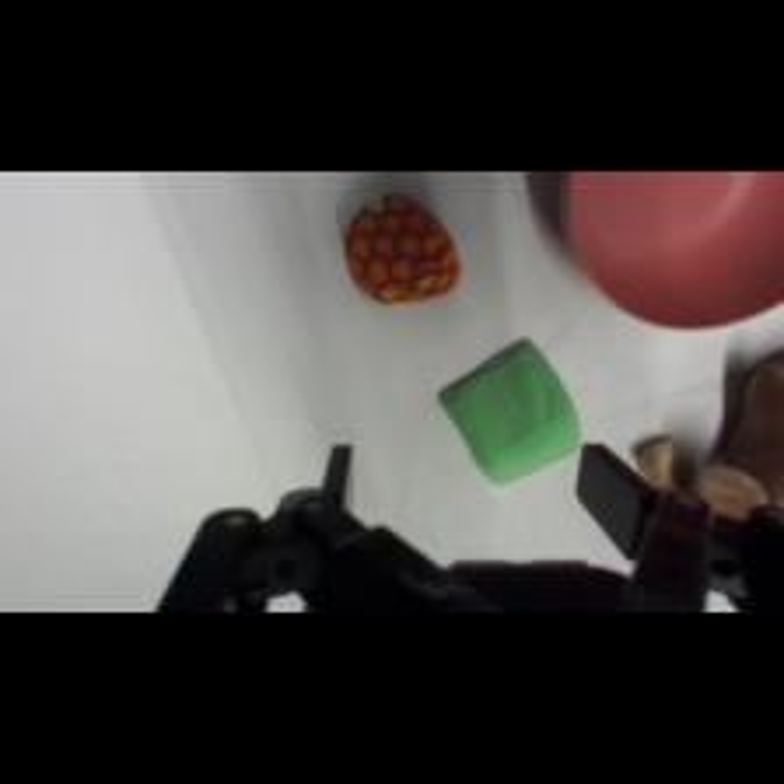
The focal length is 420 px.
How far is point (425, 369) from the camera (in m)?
0.325
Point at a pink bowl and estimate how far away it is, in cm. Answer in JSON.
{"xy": [670, 250], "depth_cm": 28.5}
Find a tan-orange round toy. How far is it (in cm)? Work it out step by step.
Pixel: (397, 250)
Endpoints: (347, 260), (450, 239)
Size in the image = √((450 - 347)² + (260 - 239)²) = 105 px
True size ≈ 6.1 cm
Depth = focal length · true size / size in the image = 420 · 6.1 / 105 = 24.4 cm
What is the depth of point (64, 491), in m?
0.364
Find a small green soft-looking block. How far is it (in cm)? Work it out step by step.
Pixel: (516, 414)
Endpoints: (485, 366), (545, 465)
Size in the image = √((545 - 485)² + (465 - 366)²) = 116 px
True size ≈ 8.6 cm
Depth = focal length · true size / size in the image = 420 · 8.6 / 116 = 31.1 cm
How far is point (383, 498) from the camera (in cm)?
37.5
